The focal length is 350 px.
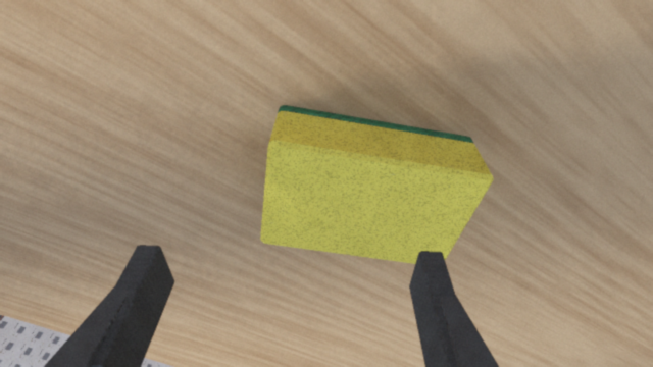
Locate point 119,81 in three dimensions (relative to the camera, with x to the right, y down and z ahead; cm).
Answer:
(-10.6, -5.3, 18.2)

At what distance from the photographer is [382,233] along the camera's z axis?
193 millimetres

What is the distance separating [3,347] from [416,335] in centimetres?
143.4

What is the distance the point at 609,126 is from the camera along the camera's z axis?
0.191 meters

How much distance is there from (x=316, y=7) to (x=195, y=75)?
70 mm

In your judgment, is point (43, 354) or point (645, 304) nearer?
point (645, 304)

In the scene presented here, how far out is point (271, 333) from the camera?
1.108 ft

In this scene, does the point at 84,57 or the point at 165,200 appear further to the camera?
the point at 165,200

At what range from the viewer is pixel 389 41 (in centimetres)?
16.6

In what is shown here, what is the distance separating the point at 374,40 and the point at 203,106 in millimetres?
95

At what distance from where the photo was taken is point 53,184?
0.227m

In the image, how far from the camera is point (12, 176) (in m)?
0.224

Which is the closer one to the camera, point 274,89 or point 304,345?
point 274,89

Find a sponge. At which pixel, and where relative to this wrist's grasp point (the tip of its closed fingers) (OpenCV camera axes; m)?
[367,186], offset (0.032, -0.026, 0.054)

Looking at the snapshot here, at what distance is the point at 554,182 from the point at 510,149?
41mm

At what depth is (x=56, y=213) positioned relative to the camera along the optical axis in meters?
0.244

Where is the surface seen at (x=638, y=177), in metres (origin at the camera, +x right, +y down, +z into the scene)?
(0.186, -0.003, 0.211)

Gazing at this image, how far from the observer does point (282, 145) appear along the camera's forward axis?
0.523 ft
